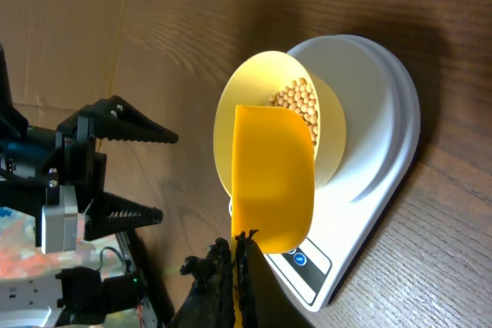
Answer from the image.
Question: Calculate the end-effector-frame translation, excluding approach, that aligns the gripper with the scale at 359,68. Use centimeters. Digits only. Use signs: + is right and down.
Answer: [9.2, -4.3]

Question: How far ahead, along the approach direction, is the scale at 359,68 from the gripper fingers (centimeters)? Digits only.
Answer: 14.5

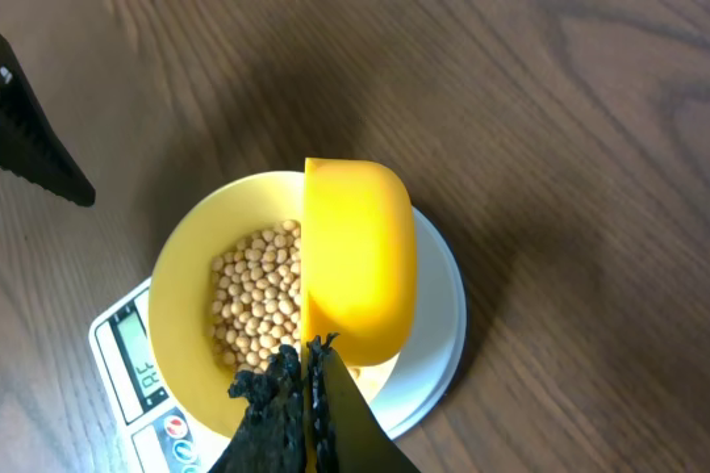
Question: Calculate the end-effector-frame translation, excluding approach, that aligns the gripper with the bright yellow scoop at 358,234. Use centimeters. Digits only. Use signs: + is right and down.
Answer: [1.8, -2.3]

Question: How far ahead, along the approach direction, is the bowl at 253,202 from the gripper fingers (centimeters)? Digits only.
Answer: 12.8

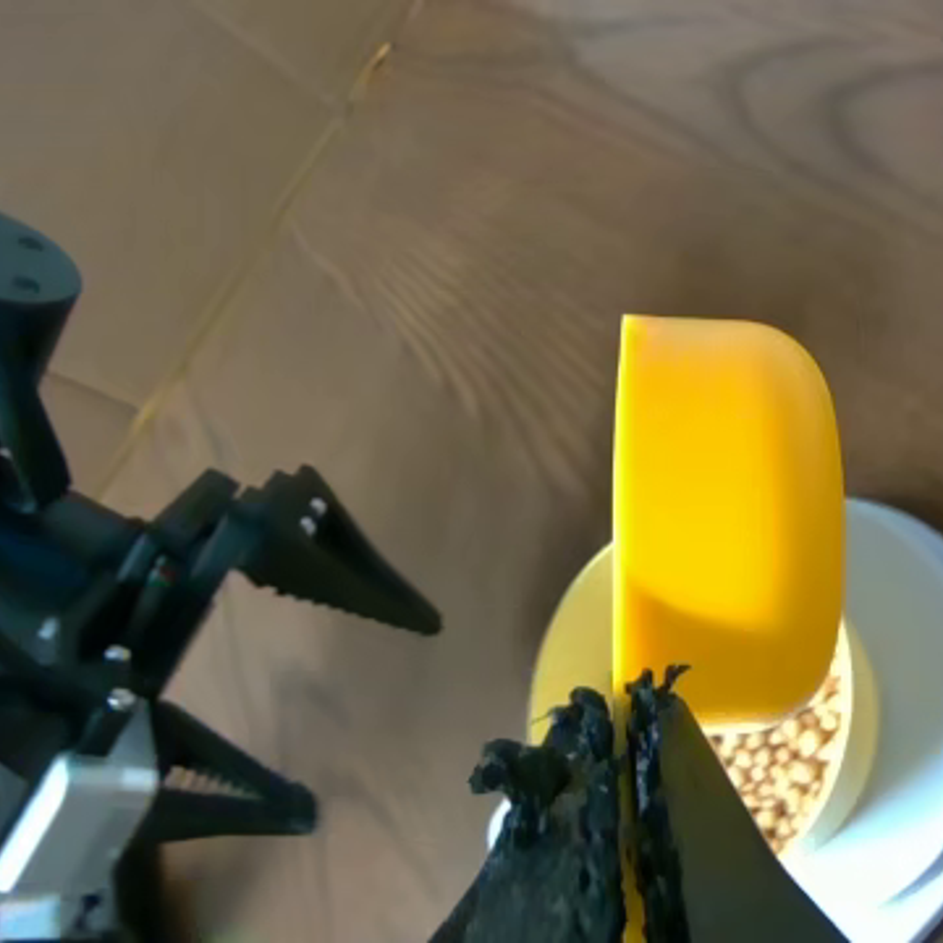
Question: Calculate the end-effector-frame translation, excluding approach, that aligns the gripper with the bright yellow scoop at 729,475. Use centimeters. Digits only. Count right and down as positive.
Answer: [1.8, -2.2]

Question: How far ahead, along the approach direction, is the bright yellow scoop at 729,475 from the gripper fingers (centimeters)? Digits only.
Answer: 3.4

